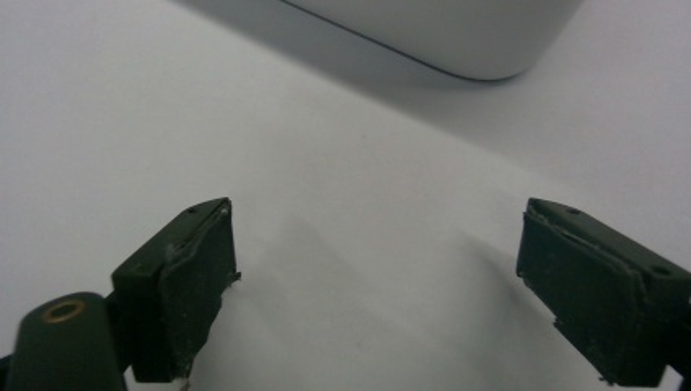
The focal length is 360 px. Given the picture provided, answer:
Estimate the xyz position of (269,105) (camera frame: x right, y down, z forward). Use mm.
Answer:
(-30, -36, 142)

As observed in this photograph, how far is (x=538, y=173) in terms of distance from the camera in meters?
0.126

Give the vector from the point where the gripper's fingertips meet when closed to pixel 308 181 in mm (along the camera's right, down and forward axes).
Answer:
(-22, -11, 13)

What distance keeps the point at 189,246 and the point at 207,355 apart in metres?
0.045

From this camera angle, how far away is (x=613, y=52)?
0.154 m

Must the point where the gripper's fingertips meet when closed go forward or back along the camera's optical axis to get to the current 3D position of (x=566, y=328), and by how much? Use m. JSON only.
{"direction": "back", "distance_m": 0.037}

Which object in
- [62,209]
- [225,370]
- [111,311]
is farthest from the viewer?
[62,209]

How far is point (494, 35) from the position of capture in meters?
0.122

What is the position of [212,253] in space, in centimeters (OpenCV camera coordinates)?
(-2.9, 1.3, 7.9)

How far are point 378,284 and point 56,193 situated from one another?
4.61 inches

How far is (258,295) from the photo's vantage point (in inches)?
4.18

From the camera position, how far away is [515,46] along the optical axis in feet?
0.408

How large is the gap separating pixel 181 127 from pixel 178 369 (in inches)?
3.89

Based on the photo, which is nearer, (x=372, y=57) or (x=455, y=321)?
(x=455, y=321)

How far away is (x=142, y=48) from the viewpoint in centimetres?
16.0

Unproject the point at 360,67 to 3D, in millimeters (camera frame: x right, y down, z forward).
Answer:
(7, -55, 151)

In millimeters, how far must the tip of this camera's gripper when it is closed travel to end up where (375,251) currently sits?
11

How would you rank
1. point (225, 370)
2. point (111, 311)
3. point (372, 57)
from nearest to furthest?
1. point (111, 311)
2. point (225, 370)
3. point (372, 57)

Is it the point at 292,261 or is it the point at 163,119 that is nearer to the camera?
the point at 292,261

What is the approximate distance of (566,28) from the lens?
0.529 ft

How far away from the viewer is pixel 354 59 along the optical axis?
154 mm

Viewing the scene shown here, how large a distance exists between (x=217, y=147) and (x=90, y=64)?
0.261 ft

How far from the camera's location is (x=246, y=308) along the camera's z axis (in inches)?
4.12

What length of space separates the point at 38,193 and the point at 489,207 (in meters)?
0.158

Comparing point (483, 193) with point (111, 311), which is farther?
point (483, 193)

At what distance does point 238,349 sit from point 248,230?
36mm

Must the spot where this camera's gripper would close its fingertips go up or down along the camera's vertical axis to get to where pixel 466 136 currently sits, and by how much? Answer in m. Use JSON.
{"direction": "up", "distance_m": 0.029}
